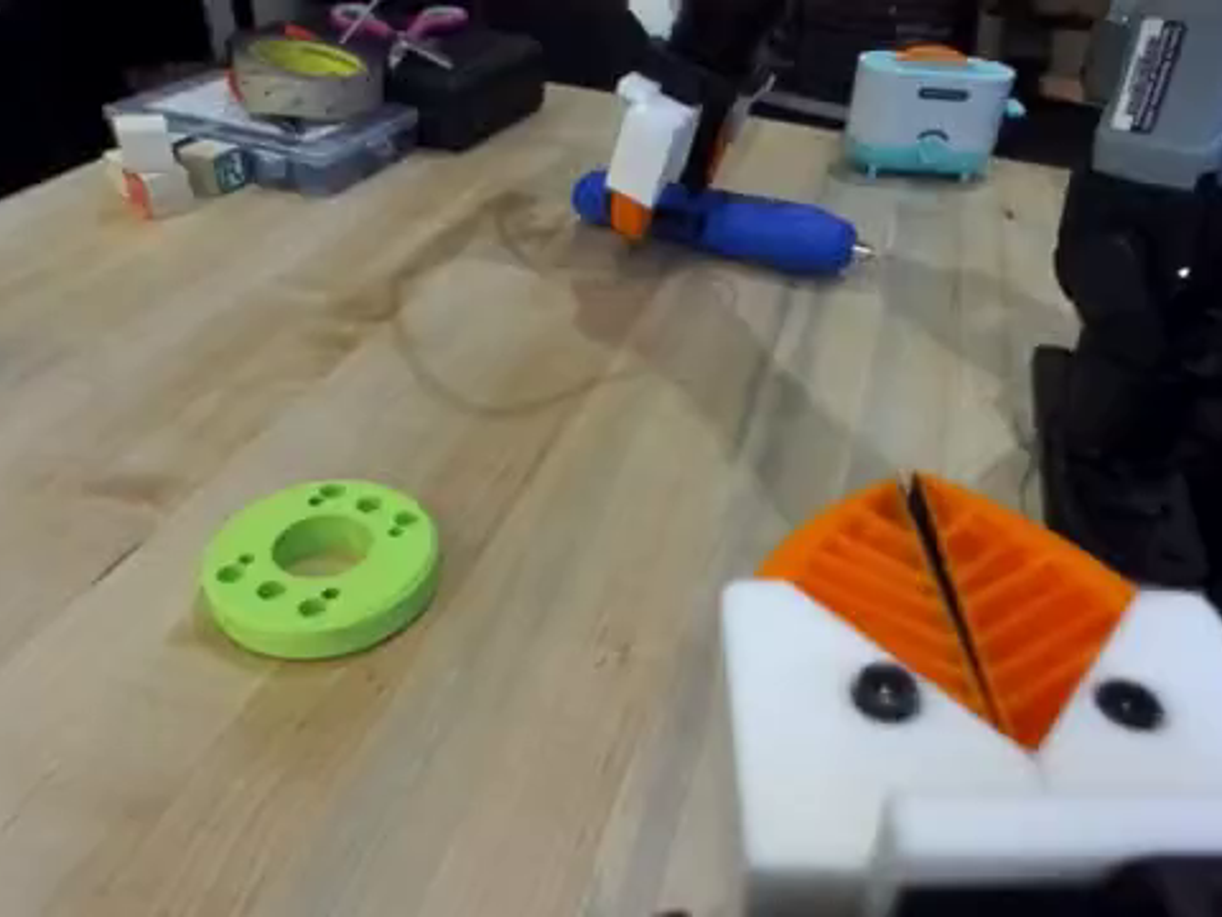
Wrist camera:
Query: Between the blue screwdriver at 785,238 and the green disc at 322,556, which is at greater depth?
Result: blue screwdriver
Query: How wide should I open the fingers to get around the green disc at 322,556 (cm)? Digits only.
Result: 8.7
